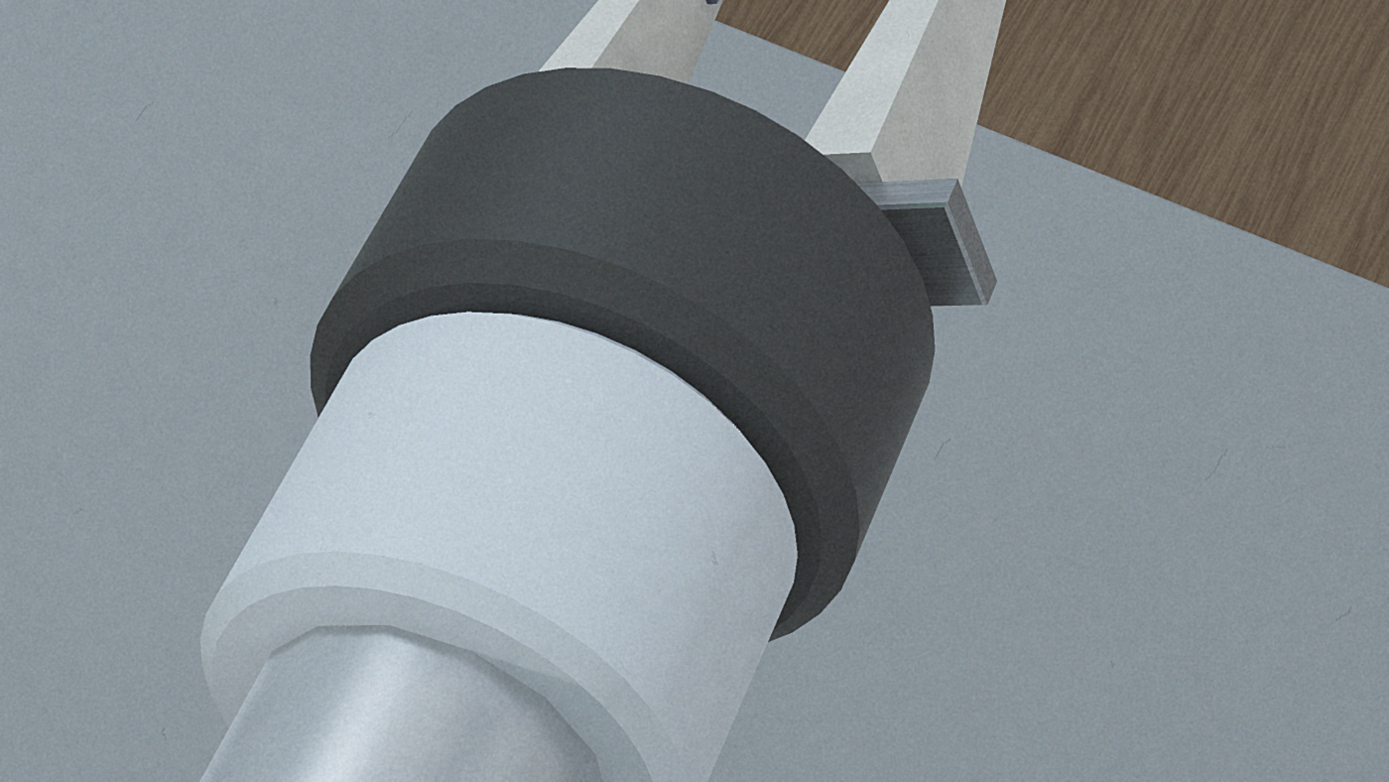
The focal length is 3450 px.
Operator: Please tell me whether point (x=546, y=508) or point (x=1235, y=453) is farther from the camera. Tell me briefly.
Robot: From the camera's viewpoint, the farther of point (x=546, y=508) and point (x=1235, y=453) is point (x=1235, y=453).
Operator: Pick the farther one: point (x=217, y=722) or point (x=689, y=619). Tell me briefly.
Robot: Measured from the camera, the farther of point (x=217, y=722) and point (x=689, y=619) is point (x=217, y=722).
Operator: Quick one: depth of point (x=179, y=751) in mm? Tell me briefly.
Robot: The range from the camera to point (x=179, y=751) is 810 millimeters.
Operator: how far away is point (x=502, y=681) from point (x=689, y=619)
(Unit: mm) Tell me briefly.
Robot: The segment joining point (x=689, y=619) and point (x=502, y=681) has a length of 26 millimeters.
